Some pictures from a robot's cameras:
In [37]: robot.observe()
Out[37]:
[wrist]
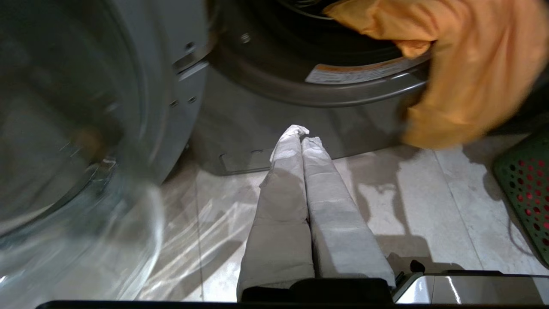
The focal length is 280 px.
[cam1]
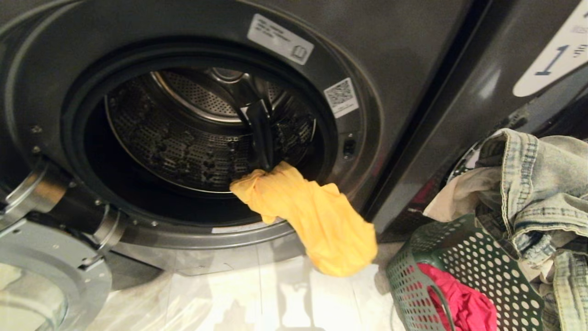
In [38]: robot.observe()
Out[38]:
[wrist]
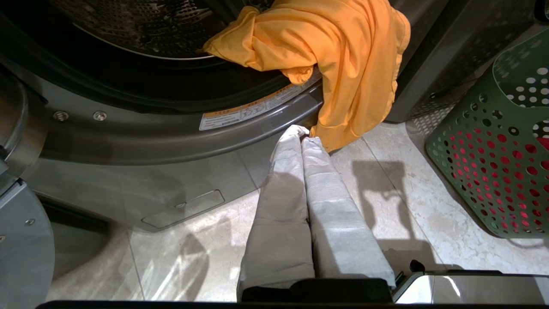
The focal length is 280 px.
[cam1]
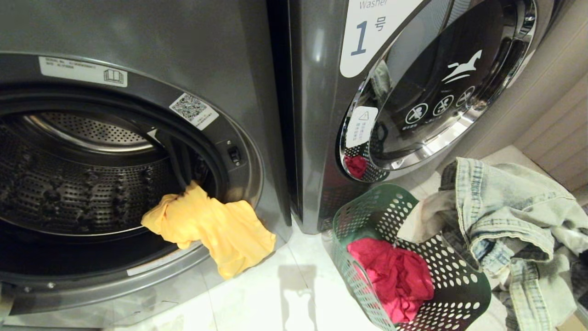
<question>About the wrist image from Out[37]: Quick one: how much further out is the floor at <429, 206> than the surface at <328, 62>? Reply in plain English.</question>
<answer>The distance from the camera to the floor at <429, 206> minus the distance to the surface at <328, 62> comes out to 27 centimeters.</answer>
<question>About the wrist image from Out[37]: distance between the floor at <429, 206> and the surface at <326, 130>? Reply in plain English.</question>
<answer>The estimated distance from the surface at <326, 130> to the floor at <429, 206> is 37 centimeters.</answer>
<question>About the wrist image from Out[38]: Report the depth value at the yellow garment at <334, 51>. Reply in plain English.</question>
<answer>Relative to the camera, the yellow garment at <334, 51> sits at a depth of 38 centimeters.</answer>
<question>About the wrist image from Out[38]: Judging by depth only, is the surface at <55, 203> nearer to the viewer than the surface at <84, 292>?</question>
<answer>yep</answer>
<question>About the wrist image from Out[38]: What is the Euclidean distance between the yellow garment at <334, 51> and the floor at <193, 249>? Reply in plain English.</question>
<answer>Between the yellow garment at <334, 51> and the floor at <193, 249>, the distance is 56 centimeters.</answer>
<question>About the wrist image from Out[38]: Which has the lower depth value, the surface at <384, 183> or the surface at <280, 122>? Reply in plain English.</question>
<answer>Of the surface at <280, 122> and the surface at <384, 183>, the one nearer the lens is the surface at <280, 122>.</answer>
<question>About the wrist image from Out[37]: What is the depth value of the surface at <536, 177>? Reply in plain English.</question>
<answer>From the look of it, the surface at <536, 177> is 64 centimeters from the camera.</answer>
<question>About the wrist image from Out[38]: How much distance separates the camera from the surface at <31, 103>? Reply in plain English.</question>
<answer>Looking through the camera, the surface at <31, 103> is about 27 centimeters away.</answer>
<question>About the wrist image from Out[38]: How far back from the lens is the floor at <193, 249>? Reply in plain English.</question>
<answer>The estimated depth of the floor at <193, 249> from the camera is 69 centimeters.</answer>
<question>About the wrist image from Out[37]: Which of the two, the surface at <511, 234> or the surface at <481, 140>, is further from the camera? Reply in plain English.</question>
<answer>Of the surface at <511, 234> and the surface at <481, 140>, the more remote from the camera is the surface at <481, 140>.</answer>
